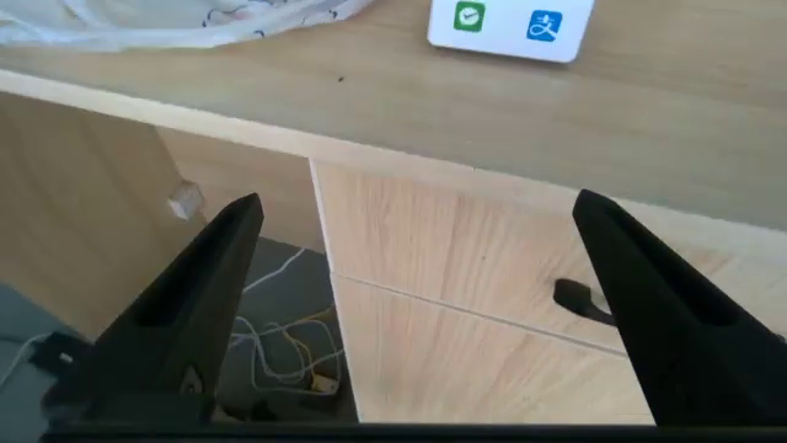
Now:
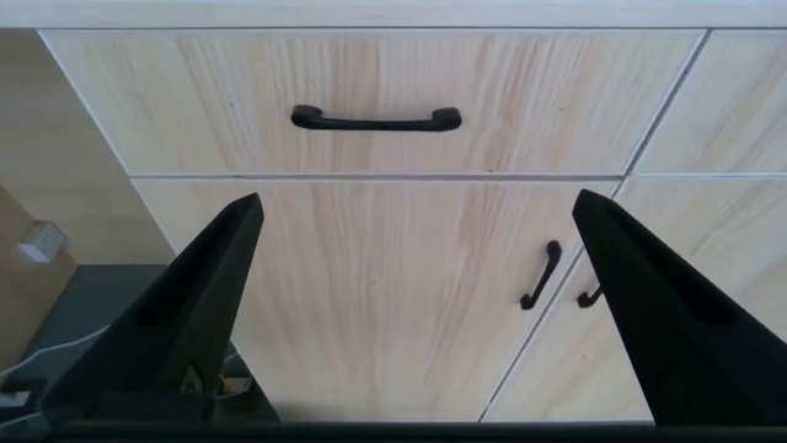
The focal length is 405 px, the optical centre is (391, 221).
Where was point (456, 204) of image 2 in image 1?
hidden
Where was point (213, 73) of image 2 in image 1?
[484, 236]
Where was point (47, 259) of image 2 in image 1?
[186, 216]
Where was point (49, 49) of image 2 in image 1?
[322, 180]
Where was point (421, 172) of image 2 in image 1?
hidden
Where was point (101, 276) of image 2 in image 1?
hidden
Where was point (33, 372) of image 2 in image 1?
hidden
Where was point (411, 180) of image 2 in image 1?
hidden
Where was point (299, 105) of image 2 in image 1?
[562, 280]
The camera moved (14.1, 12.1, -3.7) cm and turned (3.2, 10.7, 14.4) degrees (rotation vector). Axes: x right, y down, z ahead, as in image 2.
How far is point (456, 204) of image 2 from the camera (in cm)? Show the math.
Same point in image 1: hidden, so can't triangulate
Depth: about 41.1 cm
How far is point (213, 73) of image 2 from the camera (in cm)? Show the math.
Same point in image 1: (484, 236)
Lens distortion: small
Without the rotation = (484, 236) rotated by (-3.2, -10.7, -14.4) degrees = (411, 244)
Disparity in x = 411 - 213 = 198 px
Pixels from centre = 411 - 391 = 20 px
Depth = (focal length * move right - pixels from centre * move ahead) / disparity = (405 * 14.1 - 20 * (-3.7)) / 198 = (5710.5 - (-74)) / 198 = 5784.5 / 198 = 29.2 cm
